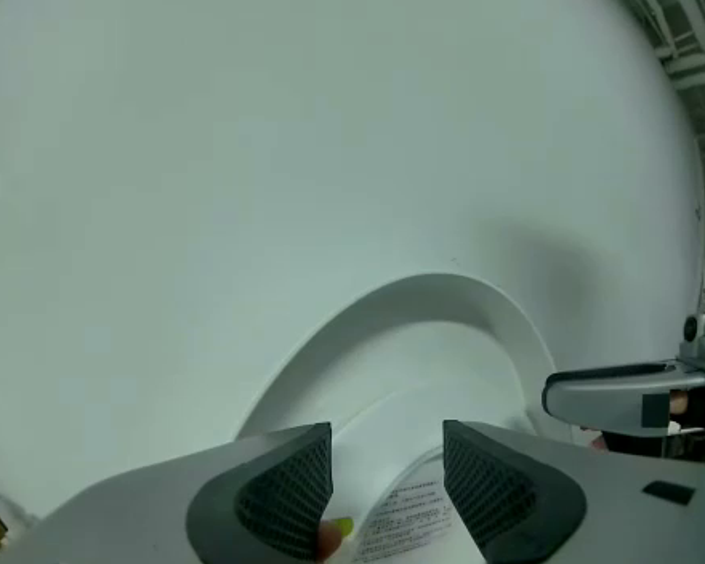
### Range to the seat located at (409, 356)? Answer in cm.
Looks like 19.1 cm.

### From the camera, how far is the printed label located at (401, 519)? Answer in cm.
Looks like 16.7 cm.

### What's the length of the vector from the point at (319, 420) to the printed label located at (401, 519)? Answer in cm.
It's about 14.4 cm.

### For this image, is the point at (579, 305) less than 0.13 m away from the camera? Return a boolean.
false

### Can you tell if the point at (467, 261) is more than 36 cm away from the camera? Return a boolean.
false

